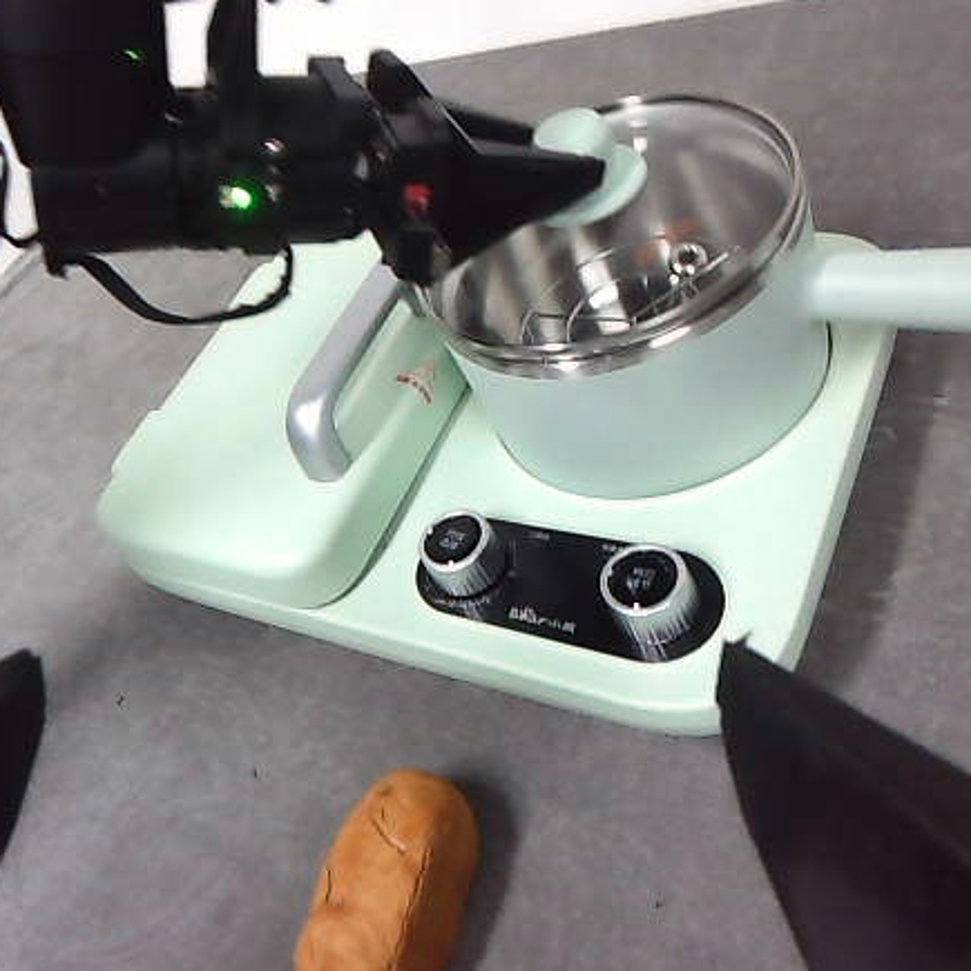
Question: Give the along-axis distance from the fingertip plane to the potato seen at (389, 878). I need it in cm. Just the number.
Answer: 18.6

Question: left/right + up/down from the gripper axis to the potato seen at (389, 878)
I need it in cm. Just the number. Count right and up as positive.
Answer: 0.3, -21.5

